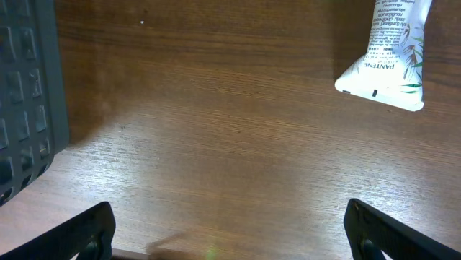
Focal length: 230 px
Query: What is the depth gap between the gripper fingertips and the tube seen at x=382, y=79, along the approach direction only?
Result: Approx. 12.9 cm.
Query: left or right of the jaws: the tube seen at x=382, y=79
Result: Right, I think.
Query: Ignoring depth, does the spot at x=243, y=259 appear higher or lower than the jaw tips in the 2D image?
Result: In the 2D image, the spot at x=243, y=259 appears lower than the jaw tips.
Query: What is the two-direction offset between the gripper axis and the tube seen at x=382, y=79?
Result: Shift 13.1 cm to the right and 2.4 cm up.
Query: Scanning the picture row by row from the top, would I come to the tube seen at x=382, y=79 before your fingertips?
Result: Yes.
